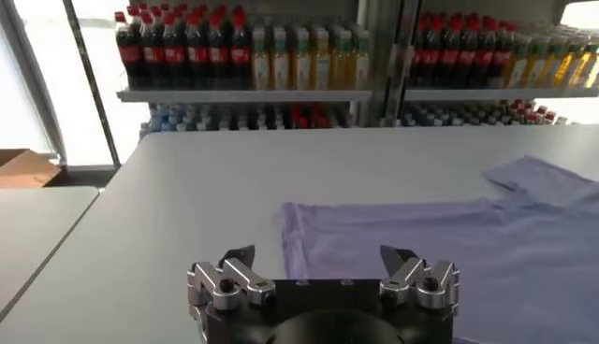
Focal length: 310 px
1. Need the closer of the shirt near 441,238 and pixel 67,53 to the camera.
The shirt near 441,238
